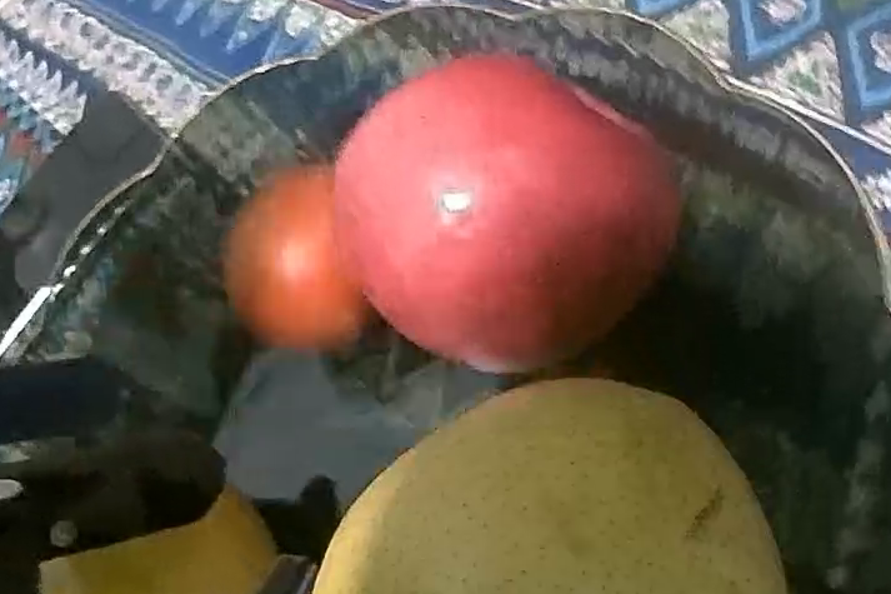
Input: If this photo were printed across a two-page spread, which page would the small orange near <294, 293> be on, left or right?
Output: Left
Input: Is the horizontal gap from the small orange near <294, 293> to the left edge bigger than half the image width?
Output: No
